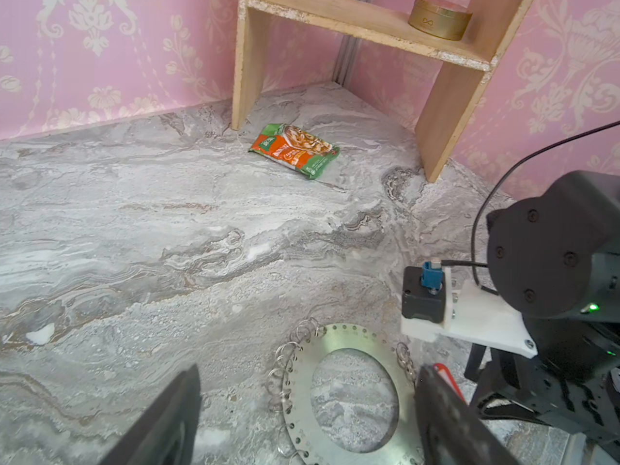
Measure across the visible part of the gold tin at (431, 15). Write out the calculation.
Physical size ≈ 9.2 cm
Edges: (413, 9), (466, 26)
Size in pixels = √((466 - 413)² + (26 - 9)²) = 56 px
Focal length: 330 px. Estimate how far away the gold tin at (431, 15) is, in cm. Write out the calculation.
Distance = focal length × physical size / size in pixels = 330 × 9.2 / 56 = 54.2 cm
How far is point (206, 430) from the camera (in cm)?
27.5
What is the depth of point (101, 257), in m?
0.37
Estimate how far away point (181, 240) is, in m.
0.41
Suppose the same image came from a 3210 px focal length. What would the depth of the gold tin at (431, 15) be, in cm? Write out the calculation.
Distance = focal length × physical size / size in pixels = 3210 × 9.2 / 56 = 527.4 cm
